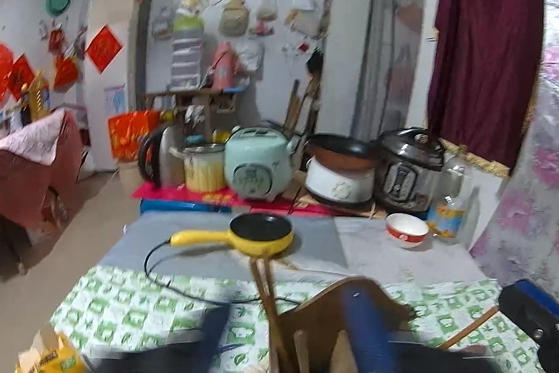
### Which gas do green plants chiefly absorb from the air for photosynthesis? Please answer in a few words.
Carbon dioxide

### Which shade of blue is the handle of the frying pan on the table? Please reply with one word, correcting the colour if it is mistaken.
Yellow

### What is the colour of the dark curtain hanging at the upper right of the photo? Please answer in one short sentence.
The curtain is maroon.

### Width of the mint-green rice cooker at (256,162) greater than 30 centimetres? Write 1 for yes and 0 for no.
0

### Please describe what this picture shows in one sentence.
The picture shows a home interior with a table partly covered by a patterned cloth, holding a frying pan, a bowl and a wooden holder, with several cooking appliances lined up behind them.

